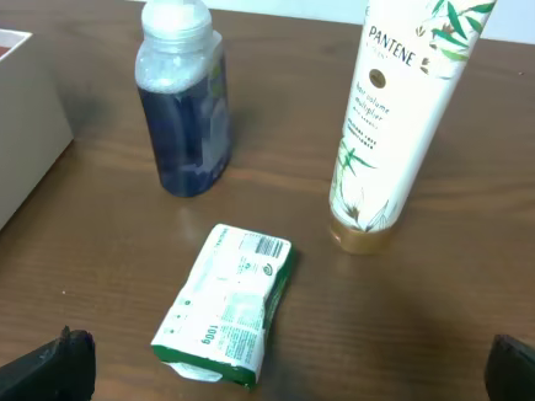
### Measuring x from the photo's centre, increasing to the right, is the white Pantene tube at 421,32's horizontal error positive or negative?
positive

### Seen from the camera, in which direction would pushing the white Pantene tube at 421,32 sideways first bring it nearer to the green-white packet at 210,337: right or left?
left

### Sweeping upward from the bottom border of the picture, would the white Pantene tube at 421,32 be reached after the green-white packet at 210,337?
yes

